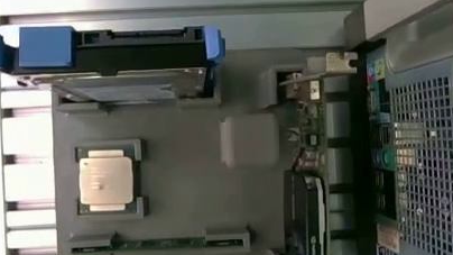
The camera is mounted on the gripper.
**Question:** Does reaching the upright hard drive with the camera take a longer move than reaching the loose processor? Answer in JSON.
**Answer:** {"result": "no"}

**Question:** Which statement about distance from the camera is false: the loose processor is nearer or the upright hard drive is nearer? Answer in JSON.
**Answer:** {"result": "the loose processor is nearer"}

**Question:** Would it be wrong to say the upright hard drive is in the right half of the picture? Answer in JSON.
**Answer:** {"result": "yes"}

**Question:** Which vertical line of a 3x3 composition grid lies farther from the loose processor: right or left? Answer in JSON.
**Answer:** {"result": "right"}

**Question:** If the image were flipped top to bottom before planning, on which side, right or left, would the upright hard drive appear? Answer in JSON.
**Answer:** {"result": "left"}

